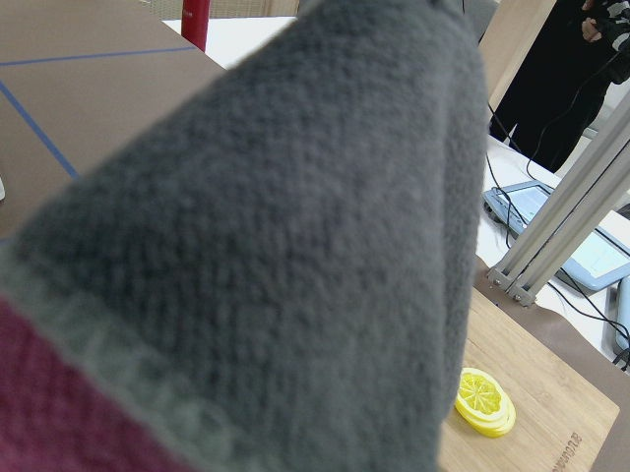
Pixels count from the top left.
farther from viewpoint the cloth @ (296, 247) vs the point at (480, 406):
the point at (480, 406)
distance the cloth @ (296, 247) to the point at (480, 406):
43.9 cm
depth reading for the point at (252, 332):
7.5 cm
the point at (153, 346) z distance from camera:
7.2 cm
